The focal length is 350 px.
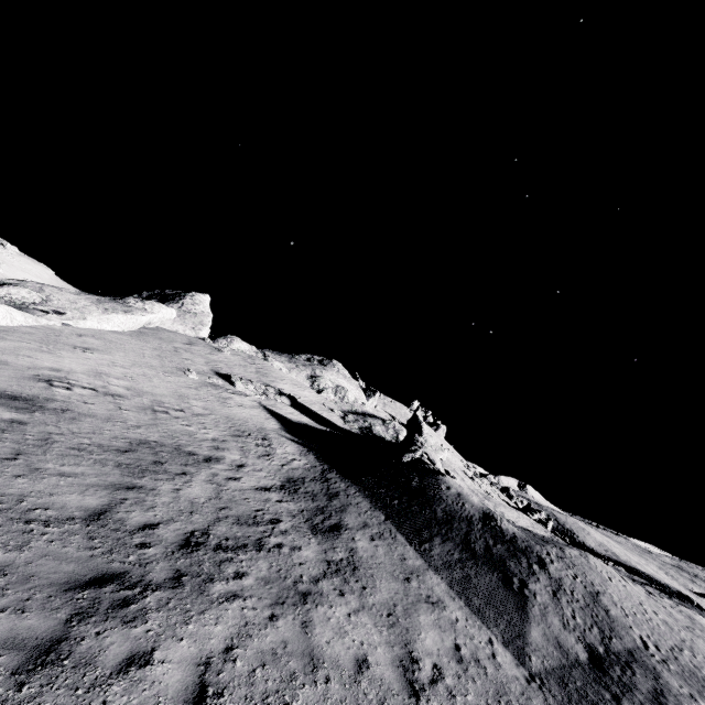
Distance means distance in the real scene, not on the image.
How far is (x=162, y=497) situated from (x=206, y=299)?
39.0 meters

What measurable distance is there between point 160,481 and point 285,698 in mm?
7707

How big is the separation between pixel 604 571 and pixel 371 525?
37.1ft

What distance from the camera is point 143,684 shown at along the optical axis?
15.8 ft

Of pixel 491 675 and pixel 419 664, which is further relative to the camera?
pixel 491 675

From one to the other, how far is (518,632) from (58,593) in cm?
1140

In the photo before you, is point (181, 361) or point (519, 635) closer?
point (519, 635)

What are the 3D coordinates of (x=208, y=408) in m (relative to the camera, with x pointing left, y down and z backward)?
(8.50, 3.29, -20.84)

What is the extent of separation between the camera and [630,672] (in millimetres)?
10086

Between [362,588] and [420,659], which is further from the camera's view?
[362,588]

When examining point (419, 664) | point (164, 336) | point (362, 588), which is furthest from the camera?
point (164, 336)

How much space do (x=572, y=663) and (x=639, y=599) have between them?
7951 millimetres

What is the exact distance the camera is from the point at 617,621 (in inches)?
488

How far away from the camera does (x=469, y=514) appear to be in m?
16.9

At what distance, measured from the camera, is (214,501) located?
37.4 ft

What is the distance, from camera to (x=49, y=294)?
25.2 meters

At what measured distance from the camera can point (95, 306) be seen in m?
26.4

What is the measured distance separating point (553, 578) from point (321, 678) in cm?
1136

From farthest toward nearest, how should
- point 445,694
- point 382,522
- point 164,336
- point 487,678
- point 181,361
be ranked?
point 164,336, point 181,361, point 382,522, point 487,678, point 445,694

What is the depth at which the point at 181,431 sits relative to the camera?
1617 centimetres

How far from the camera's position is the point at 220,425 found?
19.2m

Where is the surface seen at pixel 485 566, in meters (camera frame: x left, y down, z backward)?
(-4.96, 8.01, -13.18)

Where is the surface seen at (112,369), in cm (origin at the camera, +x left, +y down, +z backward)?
(1291, 92, -1900)
